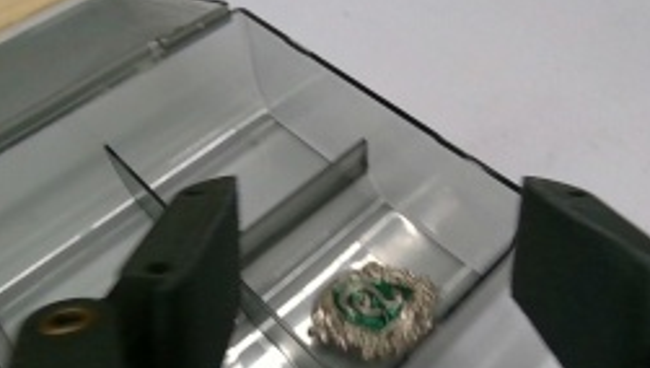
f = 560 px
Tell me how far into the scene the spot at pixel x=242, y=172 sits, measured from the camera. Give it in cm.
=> The spot at pixel x=242, y=172 has a depth from the camera of 20.2 cm.
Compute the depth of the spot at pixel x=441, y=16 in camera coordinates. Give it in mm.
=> From the lens, the spot at pixel x=441, y=16 is about 253 mm away.
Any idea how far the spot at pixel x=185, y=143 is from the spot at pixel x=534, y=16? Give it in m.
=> The real-world distance between the spot at pixel x=185, y=143 and the spot at pixel x=534, y=16 is approximately 0.161 m.
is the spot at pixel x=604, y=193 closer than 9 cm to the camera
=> No
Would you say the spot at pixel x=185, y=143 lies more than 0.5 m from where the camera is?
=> No
